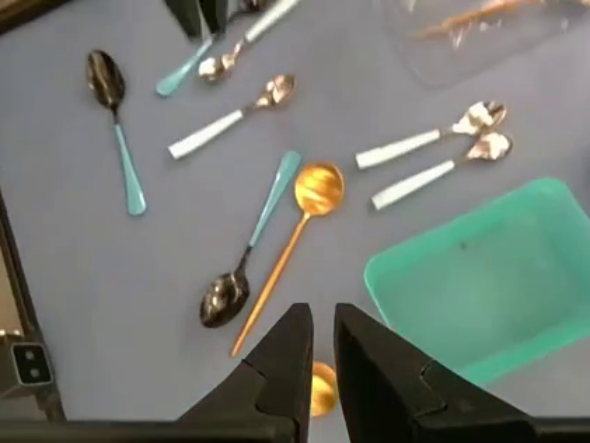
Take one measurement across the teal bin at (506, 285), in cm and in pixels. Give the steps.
Physical size ≈ 13.9 cm
Edges: (467, 213), (535, 360)
Size in pixels = √((535 − 467)² + (360 − 213)²) = 162 px
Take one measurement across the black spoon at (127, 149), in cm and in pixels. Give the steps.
Physical size ≈ 19.0 cm
Edges: (97, 51), (145, 208)
Size in pixels = √((145 − 97)² + (208 − 51)²) = 164 px
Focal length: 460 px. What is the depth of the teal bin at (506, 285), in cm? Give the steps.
Depth = focal length × physical size ÷ size in pixels = 460 × 13.9 ÷ 162 = 39.5 cm
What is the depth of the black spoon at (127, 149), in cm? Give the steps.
Depth = focal length × physical size ÷ size in pixels = 460 × 19.0 ÷ 164 = 53.3 cm
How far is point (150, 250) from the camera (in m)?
0.481
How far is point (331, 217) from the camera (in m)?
0.463
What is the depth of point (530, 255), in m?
0.428
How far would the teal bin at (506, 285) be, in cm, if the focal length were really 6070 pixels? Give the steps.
Depth = focal length × physical size ÷ size in pixels = 6070 × 13.9 ÷ 162 = 520.8 cm
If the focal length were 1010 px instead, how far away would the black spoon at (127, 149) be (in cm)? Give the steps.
Depth = focal length × physical size ÷ size in pixels = 1010 × 19.0 ÷ 164 = 117.0 cm
